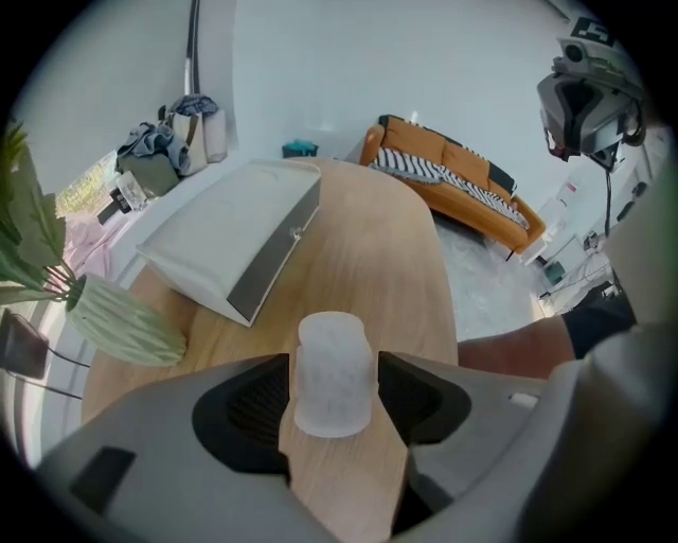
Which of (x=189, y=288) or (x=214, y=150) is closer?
(x=189, y=288)

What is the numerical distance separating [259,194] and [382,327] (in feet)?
0.767

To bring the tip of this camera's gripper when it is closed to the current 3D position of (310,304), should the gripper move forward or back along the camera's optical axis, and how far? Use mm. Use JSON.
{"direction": "forward", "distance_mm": 82}

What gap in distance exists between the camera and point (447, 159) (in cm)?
101.9

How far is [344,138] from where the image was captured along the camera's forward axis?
1318mm

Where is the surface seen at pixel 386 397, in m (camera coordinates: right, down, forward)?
(0.029, 0.074, 0.079)

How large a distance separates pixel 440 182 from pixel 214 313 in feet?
4.285

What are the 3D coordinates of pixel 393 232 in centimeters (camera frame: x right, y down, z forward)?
(11.0, -7.8, 29.6)

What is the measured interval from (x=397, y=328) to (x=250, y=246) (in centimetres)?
19.1

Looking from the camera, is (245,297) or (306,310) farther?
(306,310)

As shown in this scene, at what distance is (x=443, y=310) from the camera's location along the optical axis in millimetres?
213

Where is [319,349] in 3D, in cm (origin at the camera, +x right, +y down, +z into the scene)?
(-1.1, 4.7, 9.3)

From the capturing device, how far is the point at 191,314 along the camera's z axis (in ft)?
0.513

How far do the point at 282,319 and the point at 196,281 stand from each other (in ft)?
0.324

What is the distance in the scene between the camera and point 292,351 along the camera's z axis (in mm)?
158

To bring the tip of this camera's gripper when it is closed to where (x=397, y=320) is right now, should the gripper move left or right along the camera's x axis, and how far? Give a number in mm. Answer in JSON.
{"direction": "right", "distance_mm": 71}

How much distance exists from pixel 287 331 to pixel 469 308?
3.498ft

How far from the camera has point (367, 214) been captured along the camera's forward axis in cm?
31.8

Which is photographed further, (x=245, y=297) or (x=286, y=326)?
(x=286, y=326)

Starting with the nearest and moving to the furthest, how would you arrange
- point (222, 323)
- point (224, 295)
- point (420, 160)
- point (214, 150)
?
point (224, 295), point (222, 323), point (214, 150), point (420, 160)

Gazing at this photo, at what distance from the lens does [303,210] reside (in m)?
0.225

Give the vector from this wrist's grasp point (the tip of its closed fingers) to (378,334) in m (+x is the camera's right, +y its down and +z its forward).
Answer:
(0.042, 0.021, 0.072)

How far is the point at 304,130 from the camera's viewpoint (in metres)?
1.226

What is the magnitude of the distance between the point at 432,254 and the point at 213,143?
3.147ft

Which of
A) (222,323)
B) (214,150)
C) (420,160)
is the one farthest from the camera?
(420,160)

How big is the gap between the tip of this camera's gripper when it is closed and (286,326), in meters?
0.091

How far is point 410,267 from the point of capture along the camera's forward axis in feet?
0.821
